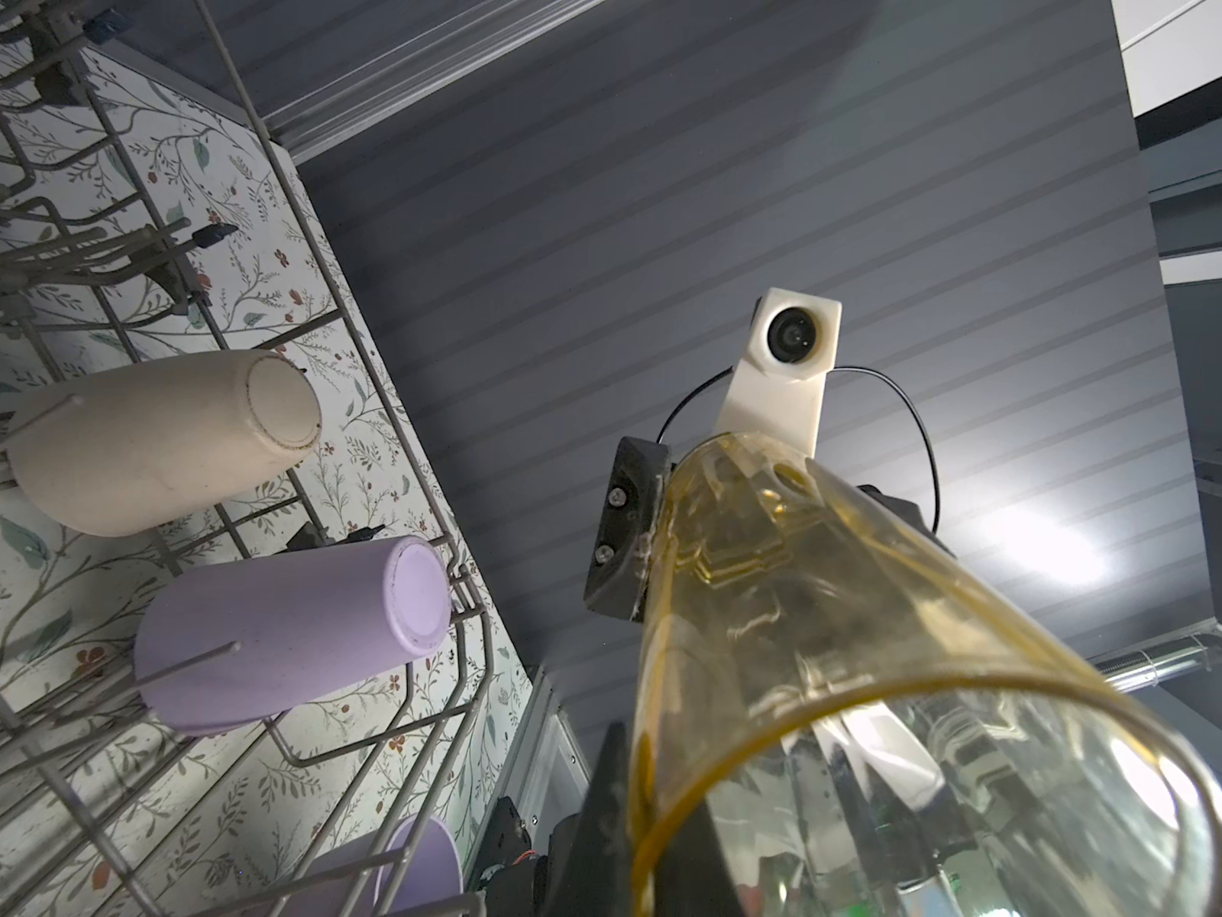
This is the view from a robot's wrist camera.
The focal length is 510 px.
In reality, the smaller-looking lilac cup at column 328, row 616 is 2.9 inches wide.
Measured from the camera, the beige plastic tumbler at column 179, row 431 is 9.1 inches away.
